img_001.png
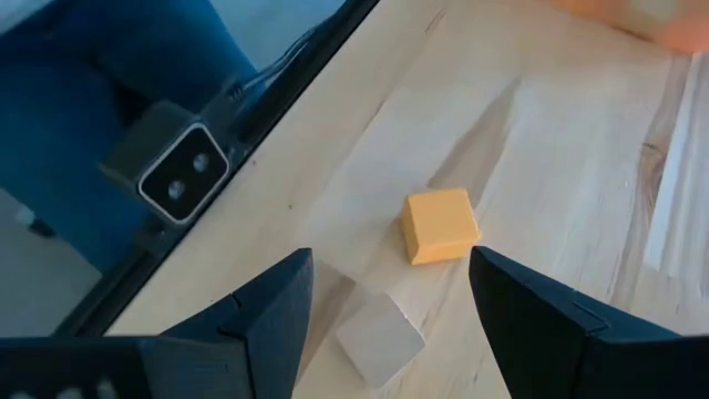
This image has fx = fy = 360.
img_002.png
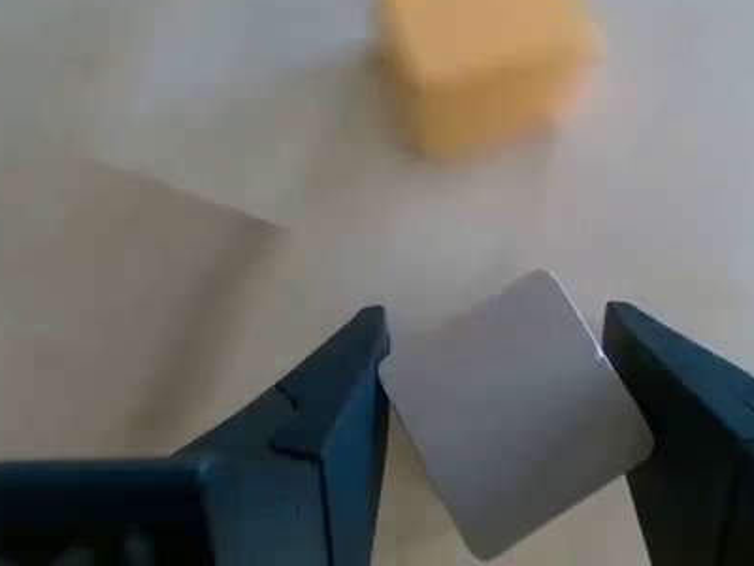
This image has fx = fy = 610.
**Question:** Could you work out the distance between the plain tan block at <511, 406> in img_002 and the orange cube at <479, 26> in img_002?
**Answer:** About 6.0 cm.

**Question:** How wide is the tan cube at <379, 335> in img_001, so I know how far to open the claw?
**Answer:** About 2.9 cm.

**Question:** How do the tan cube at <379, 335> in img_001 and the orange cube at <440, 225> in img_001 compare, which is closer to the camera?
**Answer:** The tan cube.

